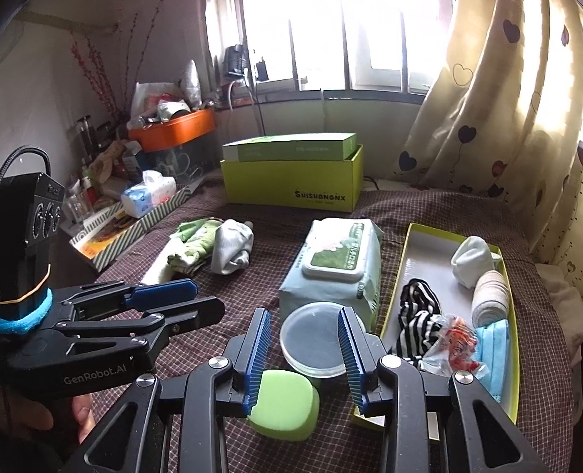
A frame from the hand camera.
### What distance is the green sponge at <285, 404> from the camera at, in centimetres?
About 14.3 cm from the camera.

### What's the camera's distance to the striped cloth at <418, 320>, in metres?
That's 0.200 m.

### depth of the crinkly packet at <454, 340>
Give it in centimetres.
It's 16.6 cm away.

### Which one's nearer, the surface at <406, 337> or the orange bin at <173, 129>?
Should be the surface at <406, 337>.

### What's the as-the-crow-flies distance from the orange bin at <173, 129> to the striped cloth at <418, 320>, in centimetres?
It's about 69.6 cm.

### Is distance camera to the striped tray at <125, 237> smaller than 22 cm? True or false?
False.

